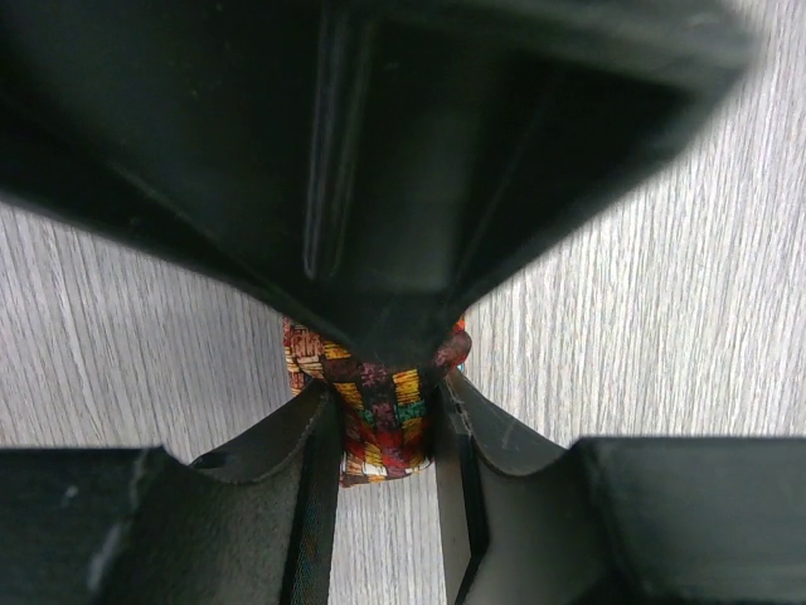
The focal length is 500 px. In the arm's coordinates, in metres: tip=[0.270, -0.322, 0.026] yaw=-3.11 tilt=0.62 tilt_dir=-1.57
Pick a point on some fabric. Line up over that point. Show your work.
Fabric: pixel (384, 400)
Spot straight below the gripper: (393, 365)
Error right in the image ≈ -0.002 m
Error up in the image ≈ 0.006 m (measured parallel to the ground, though from here the point appears below the landing spot)
Image right, in the arm's axes = (cos(yaw), sin(yaw)) = (cos(-3.11), sin(-3.11)) = (-1.000, -0.032)
Image up, in the arm's axes = (-sin(yaw), cos(yaw)) = (0.032, -1.000)
Move = error right · image right + error up · image up = -0.002 · (-1.000, -0.032) + 0.006 · (0.032, -1.000) = (0.002, -0.006) m
Target = tip + move = (0.270, -0.322) + (0.002, -0.006) = (0.272, -0.328) m
Distance to move = √(0.002² + (-0.006)²) = 0.006 m
Lined up before the move (within 0.02 m)? 0.006 < 0.02, so yes
